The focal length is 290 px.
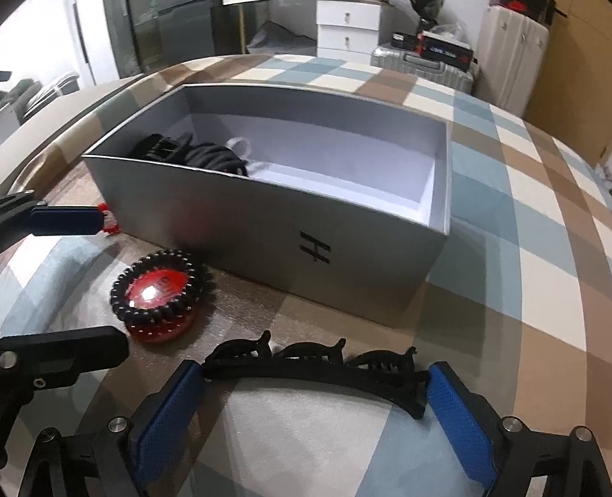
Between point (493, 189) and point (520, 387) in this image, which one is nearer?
point (520, 387)

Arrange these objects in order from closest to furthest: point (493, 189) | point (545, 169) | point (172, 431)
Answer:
point (172, 431), point (493, 189), point (545, 169)

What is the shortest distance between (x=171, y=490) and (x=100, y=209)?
0.169 meters

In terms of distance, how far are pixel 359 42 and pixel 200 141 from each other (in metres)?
1.482

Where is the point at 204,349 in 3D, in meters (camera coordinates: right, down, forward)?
(-0.046, 0.044, 0.119)

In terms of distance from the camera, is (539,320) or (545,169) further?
(545,169)

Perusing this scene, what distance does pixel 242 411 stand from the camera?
0.332 ft

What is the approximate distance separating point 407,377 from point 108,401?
13.7cm

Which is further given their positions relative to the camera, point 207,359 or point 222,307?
point 222,307

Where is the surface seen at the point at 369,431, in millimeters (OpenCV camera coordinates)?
(25, 72, 96)

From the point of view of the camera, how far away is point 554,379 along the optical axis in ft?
0.330

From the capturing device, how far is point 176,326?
11.8 cm

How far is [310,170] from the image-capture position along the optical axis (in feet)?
0.638

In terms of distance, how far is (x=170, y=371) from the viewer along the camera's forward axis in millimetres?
111

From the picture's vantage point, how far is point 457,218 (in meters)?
0.175

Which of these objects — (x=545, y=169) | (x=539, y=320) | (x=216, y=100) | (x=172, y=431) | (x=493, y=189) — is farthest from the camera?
(x=545, y=169)

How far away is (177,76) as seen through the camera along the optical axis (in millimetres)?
354

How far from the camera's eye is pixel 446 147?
11.4 cm

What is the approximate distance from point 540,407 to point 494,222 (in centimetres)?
13.0

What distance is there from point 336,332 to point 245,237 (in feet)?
0.190

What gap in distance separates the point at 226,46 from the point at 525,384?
212.8 cm

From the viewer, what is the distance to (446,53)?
2.982ft

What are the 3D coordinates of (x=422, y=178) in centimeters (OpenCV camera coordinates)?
(7.0, -4.4, 16.2)
